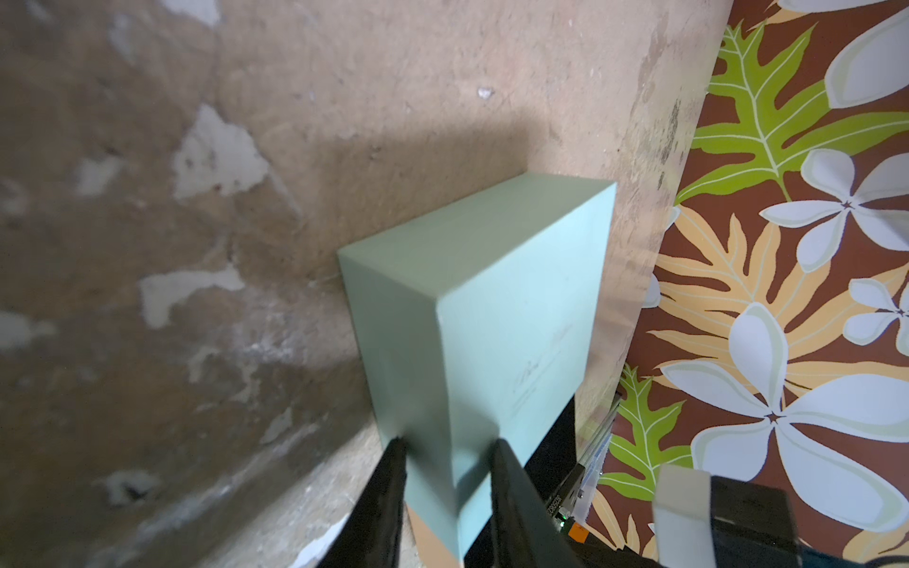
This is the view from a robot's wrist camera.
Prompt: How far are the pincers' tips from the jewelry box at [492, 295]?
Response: 2.1 inches in a straight line.

